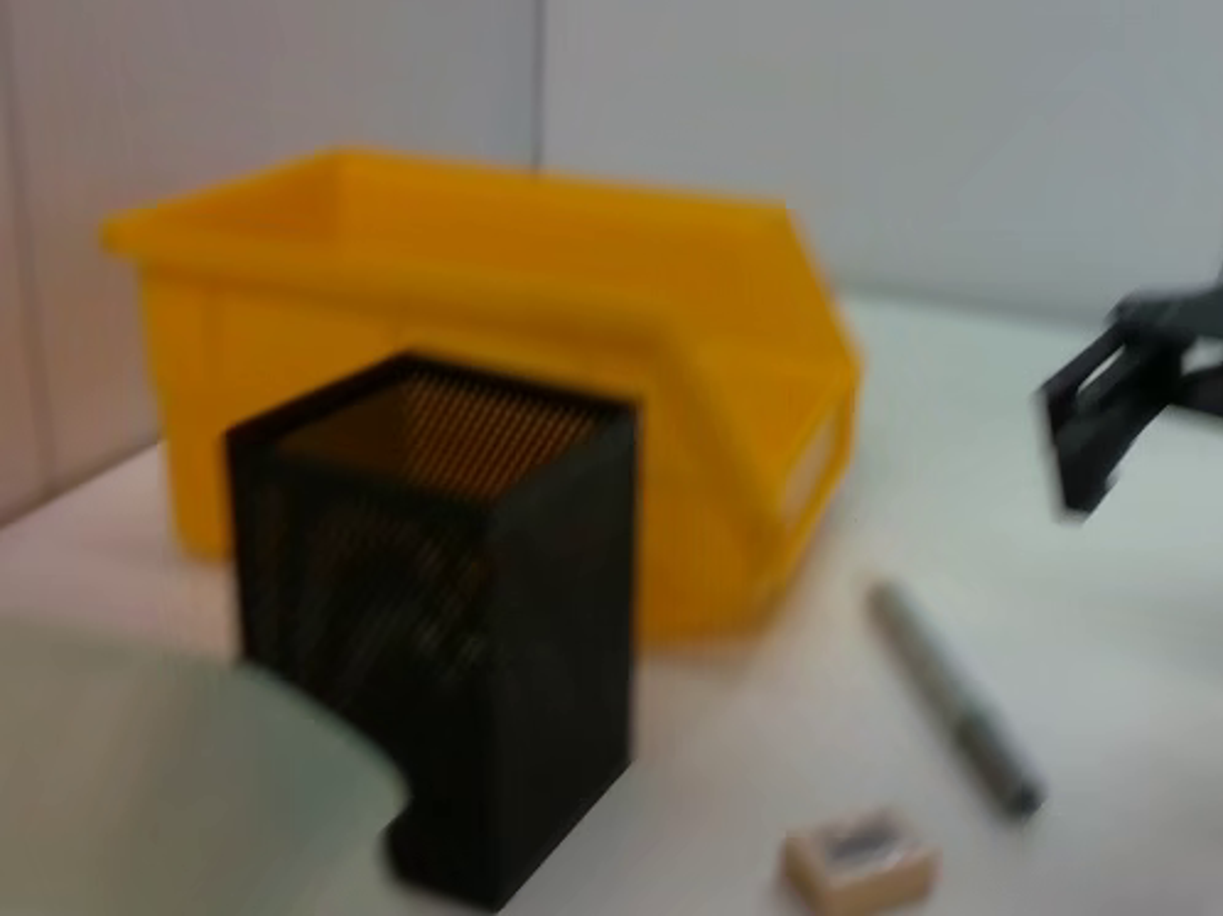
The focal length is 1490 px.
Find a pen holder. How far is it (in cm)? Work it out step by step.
Pixel: (443, 647)
Edges: (239, 629), (631, 635)
Span in the image = sqrt((631 - 239)^2 + (635 - 629)^2) = 392 px
Physical span ≈ 9.5 cm
Depth = focal length * physical span / span in the image = 1490 * 9.5 / 392 = 36.1 cm
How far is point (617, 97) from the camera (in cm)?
86.5
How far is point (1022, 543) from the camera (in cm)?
55.8
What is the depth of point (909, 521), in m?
0.568
